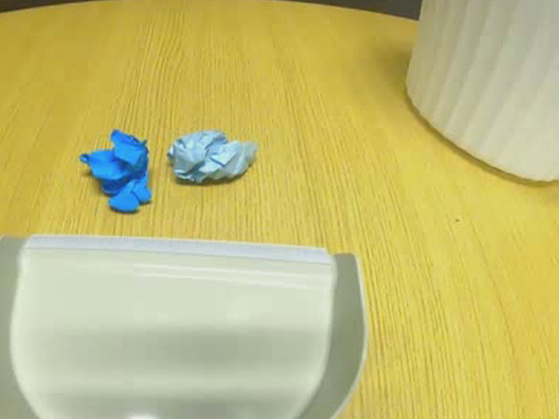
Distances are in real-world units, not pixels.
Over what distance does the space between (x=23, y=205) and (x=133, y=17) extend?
35.7 cm

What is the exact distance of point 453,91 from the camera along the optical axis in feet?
1.16

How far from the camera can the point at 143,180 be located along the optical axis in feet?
1.00

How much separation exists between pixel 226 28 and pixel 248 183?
0.29m

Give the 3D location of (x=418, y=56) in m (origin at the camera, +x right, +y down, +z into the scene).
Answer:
(0.133, -0.159, 0.385)

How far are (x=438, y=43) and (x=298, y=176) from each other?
7.10 inches

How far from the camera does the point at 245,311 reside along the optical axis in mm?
241

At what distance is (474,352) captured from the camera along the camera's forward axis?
0.838ft

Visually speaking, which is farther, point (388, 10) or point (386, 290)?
point (388, 10)

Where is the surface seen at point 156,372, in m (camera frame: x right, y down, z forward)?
(-0.060, 0.092, 0.211)

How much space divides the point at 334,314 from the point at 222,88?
0.850 ft

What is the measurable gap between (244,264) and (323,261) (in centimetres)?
4.7

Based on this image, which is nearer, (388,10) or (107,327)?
(107,327)

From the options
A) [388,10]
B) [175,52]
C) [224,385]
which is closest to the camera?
[224,385]

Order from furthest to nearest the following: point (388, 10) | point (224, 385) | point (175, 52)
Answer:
point (388, 10), point (175, 52), point (224, 385)

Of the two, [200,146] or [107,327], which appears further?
[200,146]

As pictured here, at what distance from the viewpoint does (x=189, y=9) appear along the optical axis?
544 millimetres

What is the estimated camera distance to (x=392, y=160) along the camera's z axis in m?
0.36

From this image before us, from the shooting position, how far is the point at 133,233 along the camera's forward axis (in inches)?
10.93

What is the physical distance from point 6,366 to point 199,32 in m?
0.45

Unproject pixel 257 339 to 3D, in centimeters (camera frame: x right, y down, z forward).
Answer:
(-1.0, 7.6, 23.2)

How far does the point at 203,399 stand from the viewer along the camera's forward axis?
20.6 cm

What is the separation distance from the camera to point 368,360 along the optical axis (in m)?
0.24
